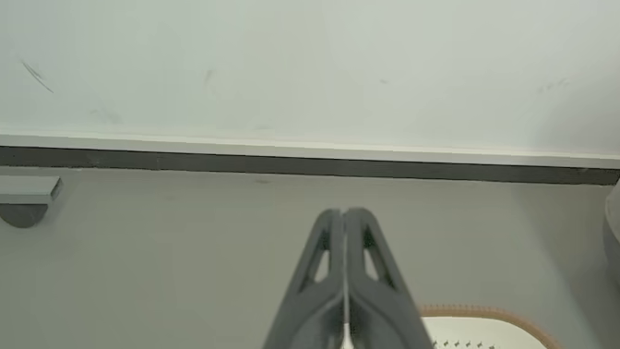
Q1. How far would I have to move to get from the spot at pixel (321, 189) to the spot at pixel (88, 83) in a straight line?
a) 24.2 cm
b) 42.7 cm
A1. b) 42.7 cm

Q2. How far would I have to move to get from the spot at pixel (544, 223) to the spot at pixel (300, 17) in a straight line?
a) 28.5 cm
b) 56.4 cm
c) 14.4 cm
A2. b) 56.4 cm

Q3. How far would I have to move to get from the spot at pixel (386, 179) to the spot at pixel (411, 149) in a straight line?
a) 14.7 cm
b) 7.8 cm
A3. b) 7.8 cm

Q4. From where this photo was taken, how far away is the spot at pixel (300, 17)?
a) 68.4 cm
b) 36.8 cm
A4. a) 68.4 cm

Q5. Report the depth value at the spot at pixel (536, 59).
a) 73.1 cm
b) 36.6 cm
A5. a) 73.1 cm

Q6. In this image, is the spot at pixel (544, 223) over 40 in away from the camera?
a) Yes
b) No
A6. b) No

